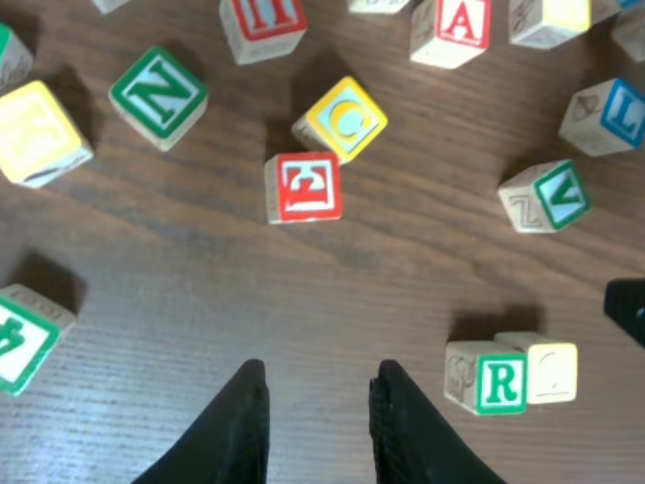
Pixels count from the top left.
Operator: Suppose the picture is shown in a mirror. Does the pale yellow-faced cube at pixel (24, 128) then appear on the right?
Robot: yes
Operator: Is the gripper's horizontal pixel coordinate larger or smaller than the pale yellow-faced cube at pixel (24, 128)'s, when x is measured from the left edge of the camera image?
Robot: larger
